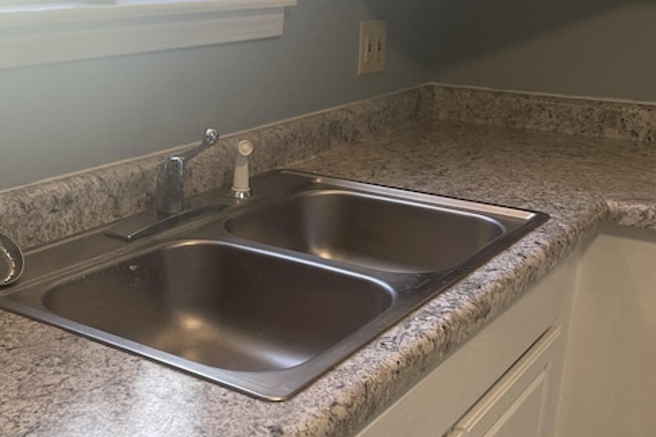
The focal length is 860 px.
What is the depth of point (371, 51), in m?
1.930
